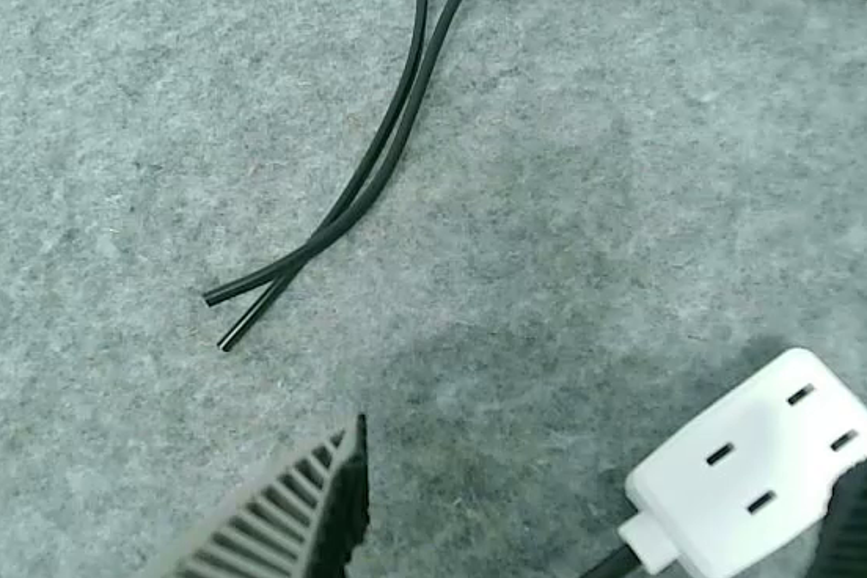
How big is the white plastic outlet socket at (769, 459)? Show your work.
True size ≈ 5.7 cm
Edge pixels: (639, 557), (854, 396)
Size in the image = √((854 − 639)² + (557 − 396)²) = 269 px
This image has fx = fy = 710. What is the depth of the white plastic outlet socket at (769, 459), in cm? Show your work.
Distance from the camera = focal length × true size ÷ size in the image = 710 × 5.7 ÷ 269 = 15.0 cm
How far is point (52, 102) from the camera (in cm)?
23.3
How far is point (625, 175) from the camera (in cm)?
19.9
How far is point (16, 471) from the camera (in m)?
0.188
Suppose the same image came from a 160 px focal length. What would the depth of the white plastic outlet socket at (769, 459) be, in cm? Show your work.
Distance from the camera = focal length × true size ÷ size in the image = 160 × 5.7 ÷ 269 = 3.4 cm
